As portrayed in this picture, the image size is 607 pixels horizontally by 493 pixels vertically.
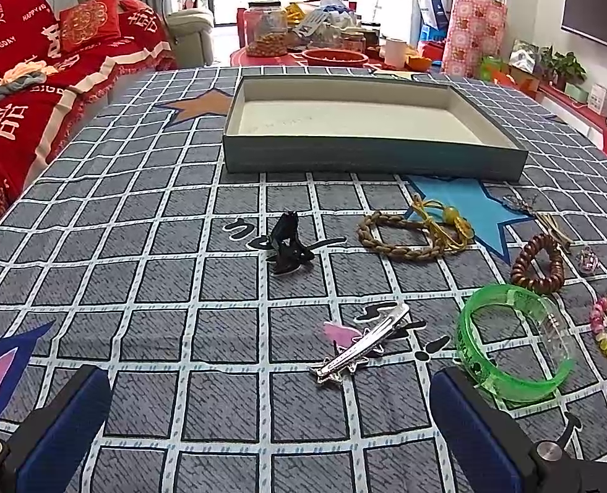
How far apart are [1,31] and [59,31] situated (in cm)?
52.1

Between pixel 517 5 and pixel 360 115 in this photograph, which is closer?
pixel 360 115

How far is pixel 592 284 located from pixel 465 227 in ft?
0.379

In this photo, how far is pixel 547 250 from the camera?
0.240 meters

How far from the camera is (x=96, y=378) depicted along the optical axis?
0.295 ft

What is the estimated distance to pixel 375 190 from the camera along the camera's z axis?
311mm

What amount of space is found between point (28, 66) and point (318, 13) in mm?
1214

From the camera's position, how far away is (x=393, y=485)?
5.21 inches

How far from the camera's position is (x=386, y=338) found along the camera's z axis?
0.193 metres

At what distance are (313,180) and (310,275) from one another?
0.371 feet

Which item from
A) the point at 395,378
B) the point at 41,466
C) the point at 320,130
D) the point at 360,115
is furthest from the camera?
the point at 360,115

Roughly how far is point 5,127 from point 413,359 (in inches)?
44.55

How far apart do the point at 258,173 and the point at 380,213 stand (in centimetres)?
11.5

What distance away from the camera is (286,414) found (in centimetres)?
15.9

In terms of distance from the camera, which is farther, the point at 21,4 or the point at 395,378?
the point at 21,4

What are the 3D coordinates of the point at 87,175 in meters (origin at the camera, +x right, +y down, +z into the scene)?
(-0.210, -0.071, 0.328)

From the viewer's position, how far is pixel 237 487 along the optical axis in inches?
5.09

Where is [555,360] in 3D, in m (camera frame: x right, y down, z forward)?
(0.145, 0.062, 0.177)

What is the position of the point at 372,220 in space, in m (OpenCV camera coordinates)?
(0.049, -0.018, 0.268)

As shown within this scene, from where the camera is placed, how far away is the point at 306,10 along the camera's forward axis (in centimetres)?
154.1

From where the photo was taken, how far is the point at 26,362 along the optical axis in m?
0.164

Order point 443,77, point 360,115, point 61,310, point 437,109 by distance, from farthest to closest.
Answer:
point 443,77, point 437,109, point 360,115, point 61,310

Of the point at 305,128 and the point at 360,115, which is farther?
the point at 360,115
